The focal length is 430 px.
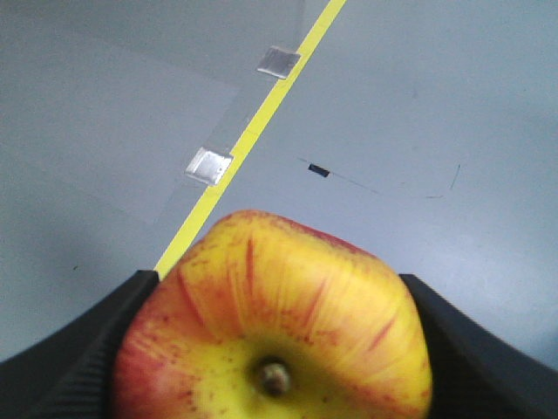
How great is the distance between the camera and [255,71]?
1.442m

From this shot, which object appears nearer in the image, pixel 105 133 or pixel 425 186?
pixel 425 186

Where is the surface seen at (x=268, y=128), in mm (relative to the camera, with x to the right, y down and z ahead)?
(-31, -205, 1329)

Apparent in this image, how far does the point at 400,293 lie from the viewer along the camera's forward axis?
99 mm

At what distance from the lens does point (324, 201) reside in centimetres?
118.9

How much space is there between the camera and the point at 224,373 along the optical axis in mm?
91

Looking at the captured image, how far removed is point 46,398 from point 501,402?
2.60 inches

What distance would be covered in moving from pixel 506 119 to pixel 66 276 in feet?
4.258

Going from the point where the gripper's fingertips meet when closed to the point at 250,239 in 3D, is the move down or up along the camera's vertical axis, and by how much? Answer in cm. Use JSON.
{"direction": "up", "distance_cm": 2.0}

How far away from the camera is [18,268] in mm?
1224

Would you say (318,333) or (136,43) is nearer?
(318,333)

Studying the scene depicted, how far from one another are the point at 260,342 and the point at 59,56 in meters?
1.804

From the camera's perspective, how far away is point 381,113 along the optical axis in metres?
1.295

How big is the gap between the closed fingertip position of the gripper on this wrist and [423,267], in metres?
1.027

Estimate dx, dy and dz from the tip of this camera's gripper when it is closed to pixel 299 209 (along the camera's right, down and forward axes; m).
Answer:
(0.058, 0.010, 1.067)

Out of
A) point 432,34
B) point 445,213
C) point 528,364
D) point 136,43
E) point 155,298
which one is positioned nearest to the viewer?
point 528,364

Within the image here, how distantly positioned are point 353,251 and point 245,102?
1327mm

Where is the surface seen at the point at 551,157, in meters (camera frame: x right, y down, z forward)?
(0.724, -0.100, 1.154)

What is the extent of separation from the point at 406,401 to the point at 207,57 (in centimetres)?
153.0

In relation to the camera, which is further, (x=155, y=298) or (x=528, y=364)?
(x=155, y=298)

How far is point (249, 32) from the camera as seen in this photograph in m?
1.527

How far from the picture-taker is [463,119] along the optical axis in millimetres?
1245

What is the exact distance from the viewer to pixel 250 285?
9.0 centimetres

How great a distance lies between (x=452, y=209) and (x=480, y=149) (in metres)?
0.202

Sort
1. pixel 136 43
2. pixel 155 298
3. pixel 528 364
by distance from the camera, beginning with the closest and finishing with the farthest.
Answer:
pixel 528 364 < pixel 155 298 < pixel 136 43

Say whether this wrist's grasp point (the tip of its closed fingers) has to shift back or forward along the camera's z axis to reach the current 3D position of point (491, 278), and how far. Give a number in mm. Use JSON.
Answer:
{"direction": "forward", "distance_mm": 917}

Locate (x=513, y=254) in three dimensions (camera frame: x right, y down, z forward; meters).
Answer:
(0.569, 0.143, 1.055)
